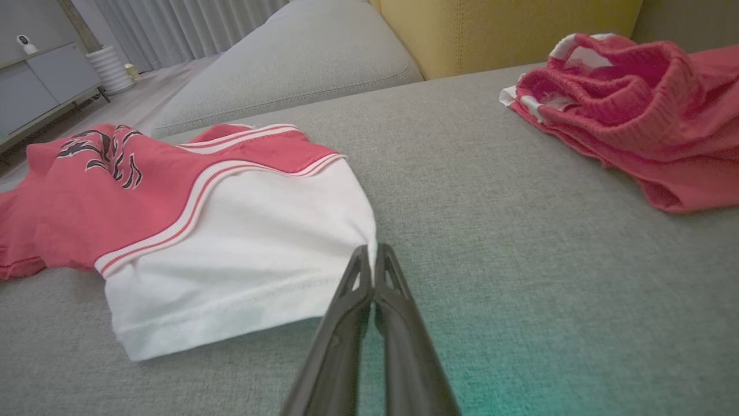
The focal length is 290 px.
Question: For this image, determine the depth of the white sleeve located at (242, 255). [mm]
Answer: Depth: 133 mm.

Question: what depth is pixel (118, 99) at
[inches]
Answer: About 94.0 in from the camera.

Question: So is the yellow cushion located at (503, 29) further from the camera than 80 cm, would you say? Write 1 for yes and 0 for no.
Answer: 0

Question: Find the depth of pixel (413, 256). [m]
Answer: Maybe 0.140 m.

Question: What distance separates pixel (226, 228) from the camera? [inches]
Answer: Roughly 5.7 in.

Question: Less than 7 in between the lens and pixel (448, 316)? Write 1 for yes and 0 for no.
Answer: 1

